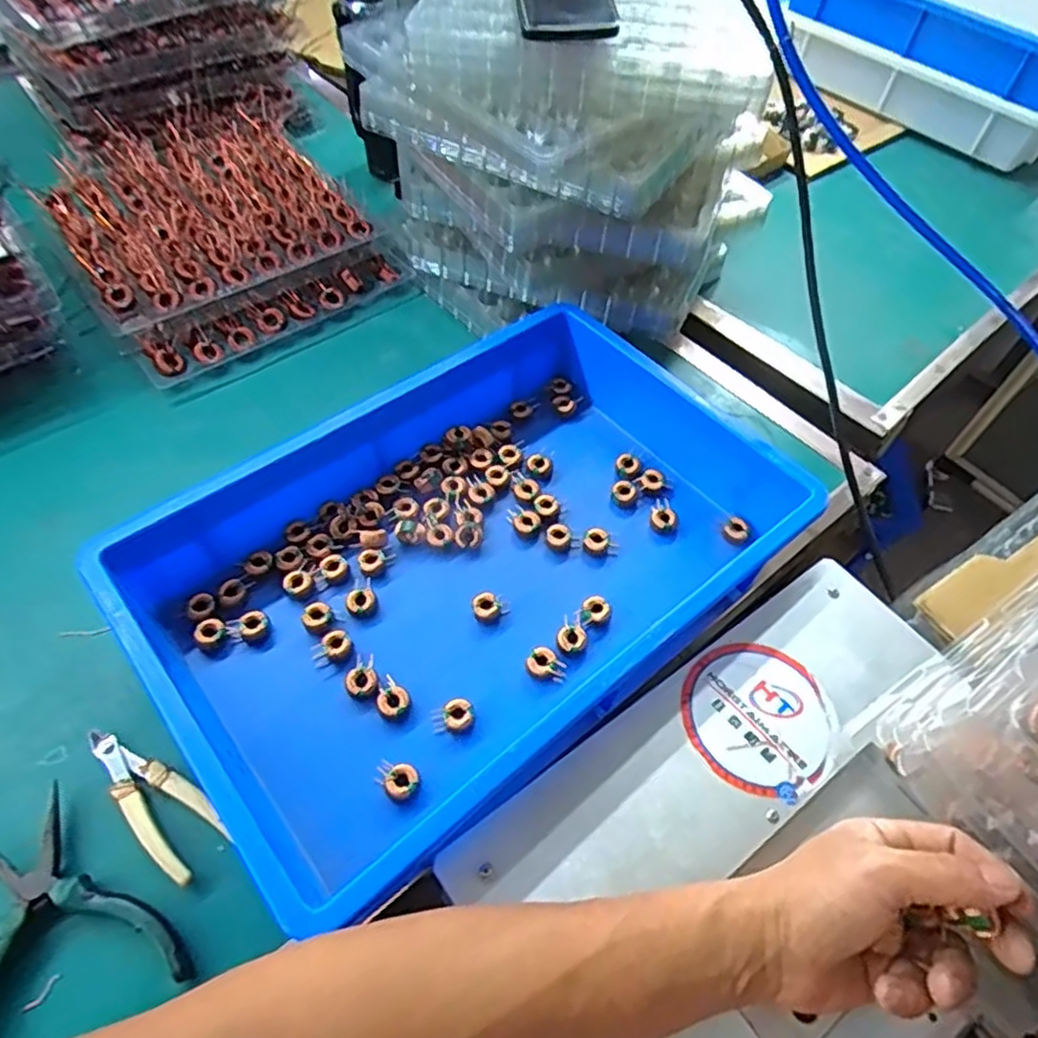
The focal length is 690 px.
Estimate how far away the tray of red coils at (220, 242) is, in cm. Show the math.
Edges: (93, 305), (331, 178)
Physical size ≈ 28.6 cm
Apparent size = sqrt((331 - 93)^2 + (305 - 178)^2) = 270 px
Depth = focal length * physical size / apparent size = 690 * 28.6 / 270 = 73.1 cm
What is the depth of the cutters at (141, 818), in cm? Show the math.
Edges: (89, 735), (192, 874)
Physical size ≈ 10.8 cm
Apparent size = sqrt((192 - 89)^2 + (874 - 735)^2) = 173 px
Depth = focal length * physical size / apparent size = 690 * 10.8 / 173 = 43.1 cm
